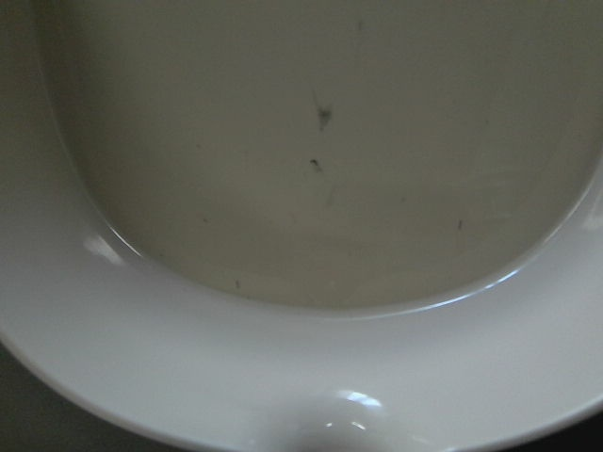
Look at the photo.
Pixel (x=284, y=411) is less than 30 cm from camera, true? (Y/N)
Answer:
Y
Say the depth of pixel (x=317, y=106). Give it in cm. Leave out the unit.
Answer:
13
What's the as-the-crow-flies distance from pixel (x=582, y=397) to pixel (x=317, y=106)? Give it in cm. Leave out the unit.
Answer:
11
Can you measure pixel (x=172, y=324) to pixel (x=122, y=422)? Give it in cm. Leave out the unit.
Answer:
3
